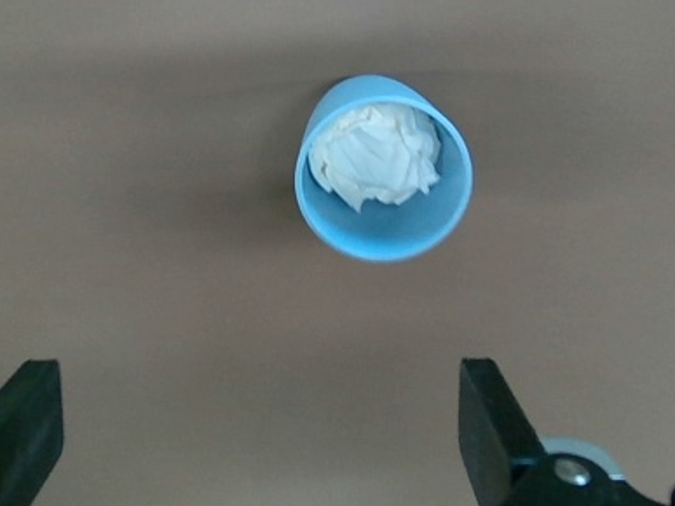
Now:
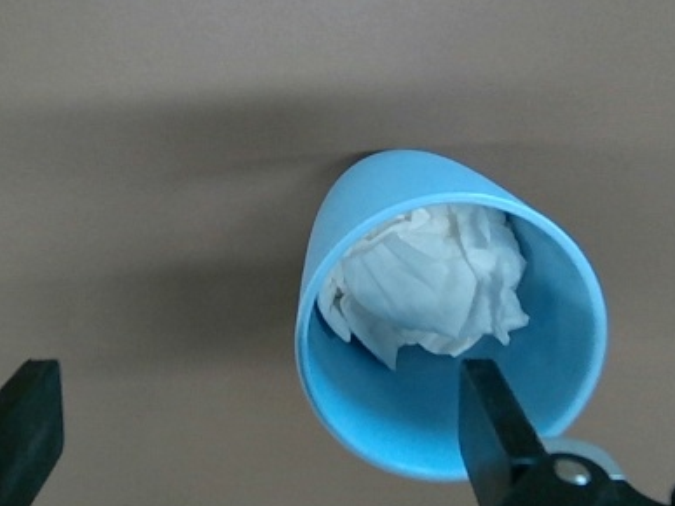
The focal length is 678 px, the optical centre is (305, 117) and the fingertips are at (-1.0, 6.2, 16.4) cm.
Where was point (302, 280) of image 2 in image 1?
[299, 155]
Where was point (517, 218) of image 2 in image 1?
[433, 118]
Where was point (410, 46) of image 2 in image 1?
[374, 4]
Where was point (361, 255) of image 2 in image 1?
[338, 141]
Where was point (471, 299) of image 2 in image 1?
[407, 167]
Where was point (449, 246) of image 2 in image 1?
[394, 135]
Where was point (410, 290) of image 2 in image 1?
[369, 162]
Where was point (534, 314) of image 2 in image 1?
[443, 175]
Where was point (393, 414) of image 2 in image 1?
[357, 232]
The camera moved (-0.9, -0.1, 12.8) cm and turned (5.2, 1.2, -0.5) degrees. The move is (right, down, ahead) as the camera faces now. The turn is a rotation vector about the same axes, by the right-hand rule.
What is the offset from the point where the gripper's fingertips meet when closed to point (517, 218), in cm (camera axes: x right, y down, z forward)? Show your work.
Match in image 1: (433, 118)
Lens distortion: small
Without the rotation = (433, 118) rotated by (-5.2, -1.2, 0.5) degrees = (419, 181)
Parallax in x = 419 - 517 = -98 px
Pixels from centre = 419 - 305 = 114 px
Depth = (focal length × move right - pixels from centre × move ahead) / parallax = (678 × (-0.9) - 114 × 12.8) / (-98) = (-610.2 - 1459.2) / (-98) = -2069.4 / (-98) = 21.1 cm
Right of the camera = (x - centre x) × depth / focal length = (517 - 305) × 21.1 / 678 = 6.6 cm
Down from the camera = (y - centre y) × depth / focal length = (218 - 117) × 21.1 / 678 = 3.1 cm
From the fingertips = (right, down, depth) - fingertips = (6.6, 3.1, 21.1) - (-1.0, 6.2, 16.4) = (7.6, -3.1, 4.7) cm
Between the fingers? no
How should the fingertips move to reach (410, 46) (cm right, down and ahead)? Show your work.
Match in image 1: (374, 4)
Lens distortion: small
Without the rotation = (374, 4) rotated by (-5.2, -1.2, 0.5) degrees = (360, 67)
Parallax in x = 360 - 410 = -50 px
Pixels from centre = 360 - 305 = 55 px
Depth = (focal length × move right - pixels from centre × move ahead) / parallax = (678 × (-0.9) - 55 × 12.8) / (-50) = (-610.2 - 704) / (-50) = -1314.2 / (-50) = 26.3 cm
Right of the camera = (x - centre x) × depth / focal length = (410 - 305) × 26.3 / 678 = 4.1 cm
Down from the camera = (y - centre y) × depth / focal length = (46 - 117) × 26.3 / 678 = -2.8 cm
From the fingertips = (right, down, depth) - fingertips = (4.1, -2.8, 26.3) - (-1.0, 6.2, 16.4) = (5.1, -9.0, 9.9) cm
Between the fingers? no
